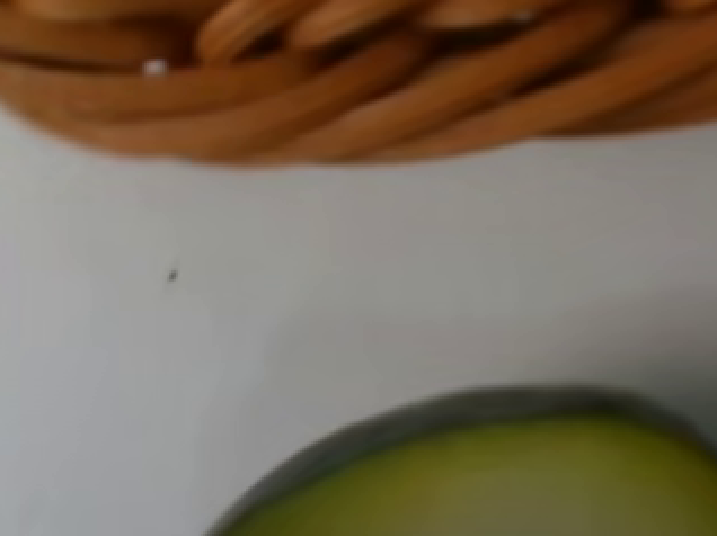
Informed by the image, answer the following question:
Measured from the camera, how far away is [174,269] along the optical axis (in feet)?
0.544

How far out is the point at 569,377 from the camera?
0.529 ft

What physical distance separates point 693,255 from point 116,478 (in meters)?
0.075

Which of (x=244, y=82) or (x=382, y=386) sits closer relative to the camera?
(x=244, y=82)

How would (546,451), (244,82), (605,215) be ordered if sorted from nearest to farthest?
(244,82)
(546,451)
(605,215)

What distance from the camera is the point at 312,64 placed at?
94 mm

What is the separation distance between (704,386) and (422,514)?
4.7cm

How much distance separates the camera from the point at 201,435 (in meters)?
0.168

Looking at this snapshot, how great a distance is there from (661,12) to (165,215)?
0.082 m

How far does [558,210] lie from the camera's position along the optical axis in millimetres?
159

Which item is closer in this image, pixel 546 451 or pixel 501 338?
pixel 546 451

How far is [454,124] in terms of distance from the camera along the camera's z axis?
0.316 ft

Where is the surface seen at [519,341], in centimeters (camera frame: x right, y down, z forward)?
(1.9, 0.9, 16.1)

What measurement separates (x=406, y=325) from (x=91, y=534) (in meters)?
0.048

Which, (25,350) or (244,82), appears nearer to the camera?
(244,82)

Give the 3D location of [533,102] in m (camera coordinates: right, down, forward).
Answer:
(0.012, -0.012, 0.096)

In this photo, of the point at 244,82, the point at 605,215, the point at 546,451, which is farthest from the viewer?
the point at 605,215

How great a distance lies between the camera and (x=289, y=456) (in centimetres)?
16.7

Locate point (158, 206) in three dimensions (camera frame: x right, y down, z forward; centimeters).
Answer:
(-2.4, -0.7, 16.5)

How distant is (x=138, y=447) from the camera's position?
6.65 inches

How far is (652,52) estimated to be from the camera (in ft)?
0.312

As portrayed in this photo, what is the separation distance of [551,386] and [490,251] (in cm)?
1.8
